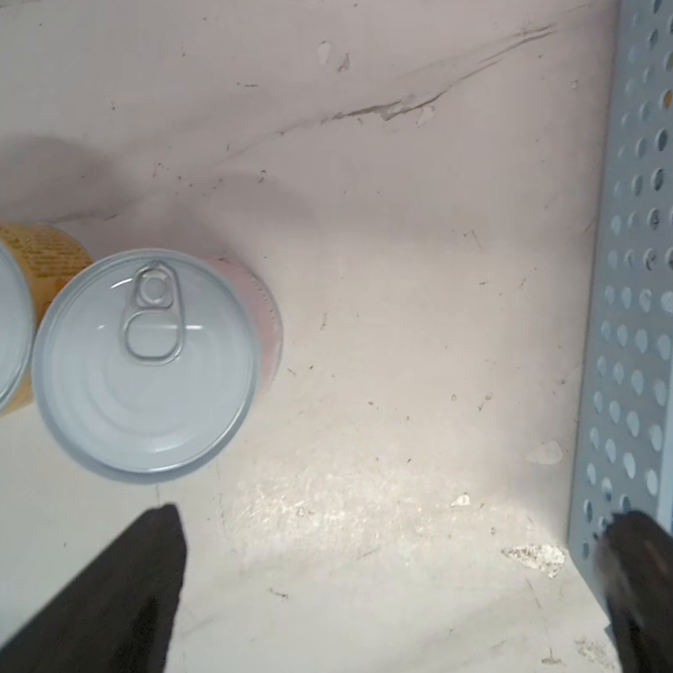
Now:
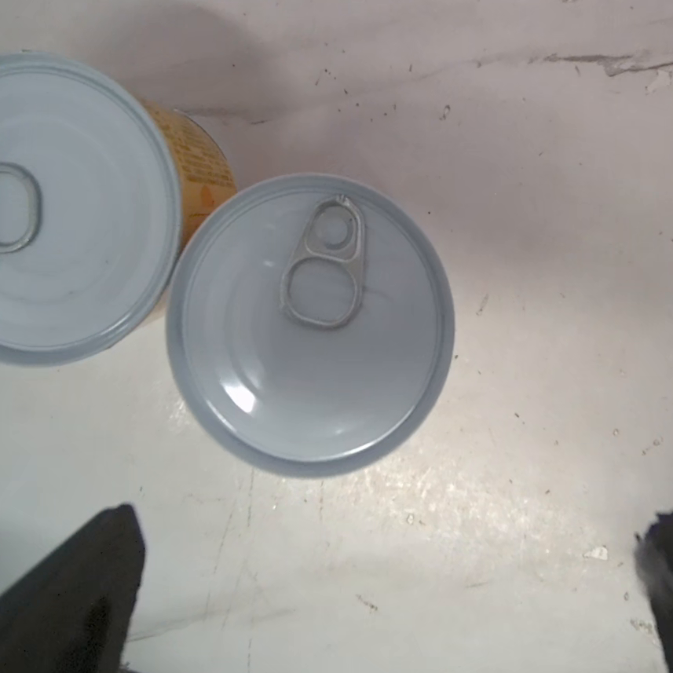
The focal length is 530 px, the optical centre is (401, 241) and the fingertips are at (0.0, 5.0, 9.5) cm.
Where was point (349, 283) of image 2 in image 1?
[172, 325]
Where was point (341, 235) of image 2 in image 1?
[160, 290]
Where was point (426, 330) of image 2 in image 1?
[239, 344]
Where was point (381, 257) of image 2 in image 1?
[193, 299]
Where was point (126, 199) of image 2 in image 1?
out of view
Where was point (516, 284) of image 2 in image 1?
[348, 298]
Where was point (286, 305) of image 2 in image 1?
[126, 352]
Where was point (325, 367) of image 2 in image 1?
[166, 392]
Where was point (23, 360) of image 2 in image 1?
out of view
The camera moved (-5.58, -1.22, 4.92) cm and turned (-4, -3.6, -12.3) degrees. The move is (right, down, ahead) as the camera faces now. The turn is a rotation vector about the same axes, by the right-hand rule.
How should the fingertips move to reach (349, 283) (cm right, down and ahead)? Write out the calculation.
In image 1: (172, 325)
Lens distortion: small
Corrected for the turn = (172, 325) rotated by (4, 3.6, 12.3) degrees = (203, 241)
Parallax in x = 203 - 349 = -146 px
Pixels from centre = 203 - 401 = -198 px
Depth = (focal length * move right - pixels from centre * move ahead) / parallax = (530 * (-5.58) - (-198) * 4.92) / (-146) = (-2957.4 - (-974.16)) / (-146) = -1983.24 / (-146) = 13.6 cm
Right of the camera = (x - centre x) * depth / focal length = (349 - 401) * 13.6 / 530 = -1.3 cm
Down from the camera = (y - centre y) * depth / focal length = (283 - 241) * 13.6 / 530 = 1.1 cm
From the fingertips = (right, down, depth) - fingertips = (-1.3, 1.1, 13.6) - (0.0, 5.0, 9.5) = (-1.3, -3.9, 4.1) cm
Between the fingers? no
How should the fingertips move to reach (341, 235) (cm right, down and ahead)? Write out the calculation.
In image 1: (160, 290)
Lens distortion: small
Corrected for the turn = (160, 290) rotated by (4, 3.6, 12.3) degrees = (198, 205)
Parallax in x = 198 - 341 = -143 px
Pixels from centre = 198 - 401 = -203 px
Depth = (focal length * move right - pixels from centre * move ahead) / parallax = (530 * (-5.58) - (-203) * 4.92) / (-143) = (-2957.4 - (-998.76)) / (-143) = -1958.64 / (-143) = 13.7 cm
Right of the camera = (x - centre x) * depth / focal length = (341 - 401) * 13.7 / 530 = -1.6 cm
Down from the camera = (y - centre y) * depth / focal length = (235 - 241) * 13.7 / 530 = -0.2 cm
From the fingertips = (right, down, depth) - fingertips = (-1.6, -0.2, 13.7) - (0.0, 5.0, 9.5) = (-1.6, -5.2, 4.2) cm
Between the fingers? no
